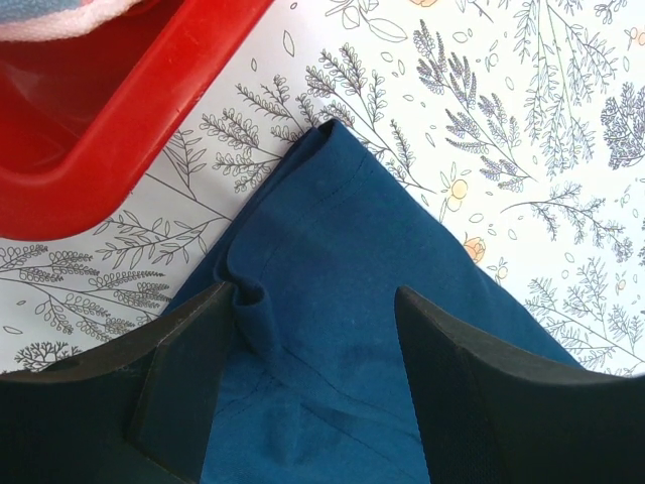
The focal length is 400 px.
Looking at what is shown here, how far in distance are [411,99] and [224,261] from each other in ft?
0.385

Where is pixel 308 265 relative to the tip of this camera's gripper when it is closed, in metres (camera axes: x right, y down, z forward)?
(-0.001, -0.009, 0.031)

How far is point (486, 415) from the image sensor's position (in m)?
0.070

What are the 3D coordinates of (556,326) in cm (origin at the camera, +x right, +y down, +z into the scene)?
(16.5, 5.5, 26.7)

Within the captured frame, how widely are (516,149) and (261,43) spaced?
5.90 inches

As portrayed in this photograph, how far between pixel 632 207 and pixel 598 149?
0.058 meters

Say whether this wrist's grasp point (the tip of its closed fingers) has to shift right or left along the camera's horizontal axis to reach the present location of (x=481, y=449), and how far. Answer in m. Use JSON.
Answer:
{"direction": "right", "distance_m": 0.032}

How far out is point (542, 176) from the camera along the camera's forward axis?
0.231 m

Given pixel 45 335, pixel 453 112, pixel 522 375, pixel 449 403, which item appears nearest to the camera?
pixel 522 375

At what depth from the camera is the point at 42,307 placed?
15.6 centimetres

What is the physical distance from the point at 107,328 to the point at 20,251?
44 mm

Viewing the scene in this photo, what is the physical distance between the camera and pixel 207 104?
0.524 feet

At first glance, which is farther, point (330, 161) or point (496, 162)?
point (496, 162)

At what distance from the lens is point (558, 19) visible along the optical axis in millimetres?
209

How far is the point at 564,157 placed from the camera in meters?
0.234

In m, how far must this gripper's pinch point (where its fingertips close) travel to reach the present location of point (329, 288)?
0.037

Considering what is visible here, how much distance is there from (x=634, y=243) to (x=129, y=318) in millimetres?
325

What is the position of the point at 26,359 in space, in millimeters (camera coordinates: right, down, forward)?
(-117, 46, 158)

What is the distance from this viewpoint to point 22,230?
83mm

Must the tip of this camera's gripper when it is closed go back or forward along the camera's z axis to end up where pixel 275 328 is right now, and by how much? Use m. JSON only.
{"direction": "forward", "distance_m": 0.026}

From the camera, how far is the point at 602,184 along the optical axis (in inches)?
9.84

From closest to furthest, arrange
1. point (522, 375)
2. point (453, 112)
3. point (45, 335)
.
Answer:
point (522, 375) < point (45, 335) < point (453, 112)

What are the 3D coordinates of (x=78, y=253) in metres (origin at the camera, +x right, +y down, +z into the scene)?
(-0.094, 0.003, 0.156)

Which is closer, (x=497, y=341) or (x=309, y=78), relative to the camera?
(x=497, y=341)

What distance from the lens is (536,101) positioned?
217 mm

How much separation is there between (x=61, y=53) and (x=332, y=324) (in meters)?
0.151

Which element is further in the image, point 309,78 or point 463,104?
point 463,104
